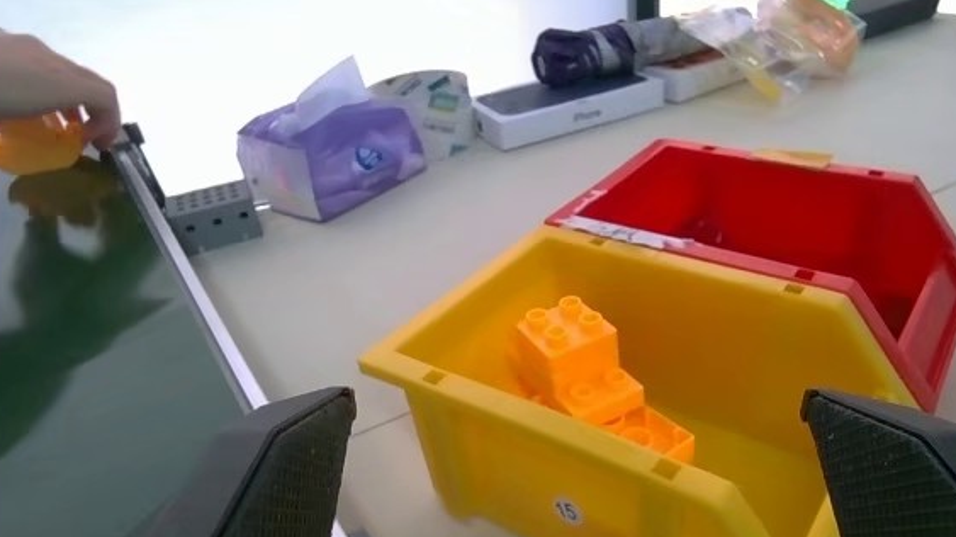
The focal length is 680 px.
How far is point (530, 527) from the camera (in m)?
0.257
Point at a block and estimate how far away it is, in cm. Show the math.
Location: (209, 216)
Opposite edges: (204, 189), (220, 246)
Size in pixels = √((220 − 204)² + (246 − 189)²) = 59 px
Actual size ≈ 4.6 cm
Depth = focal length × actual size / size in pixels = 680 × 4.6 / 59 = 53.0 cm
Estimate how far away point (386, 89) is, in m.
0.612
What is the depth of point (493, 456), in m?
0.241
